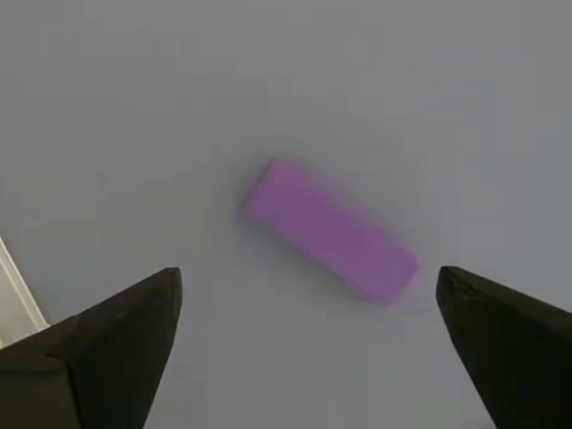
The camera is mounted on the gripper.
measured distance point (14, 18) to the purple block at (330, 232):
13.8 cm
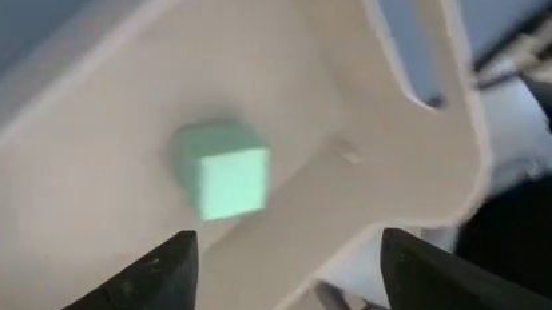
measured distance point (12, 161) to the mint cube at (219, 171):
8.0 cm
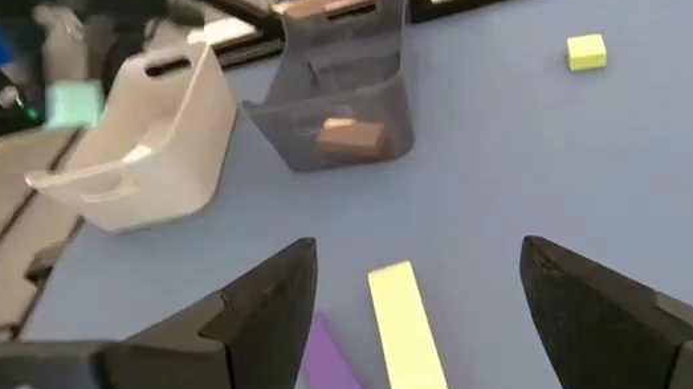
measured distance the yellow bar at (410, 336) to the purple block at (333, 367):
4.8 cm
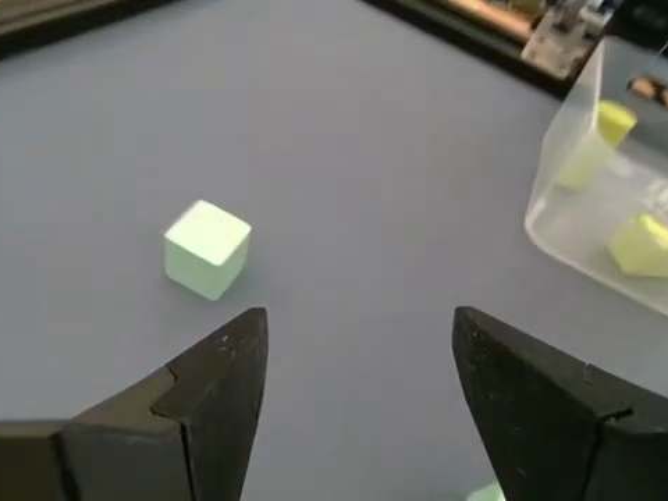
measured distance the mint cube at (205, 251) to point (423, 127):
23.1 cm
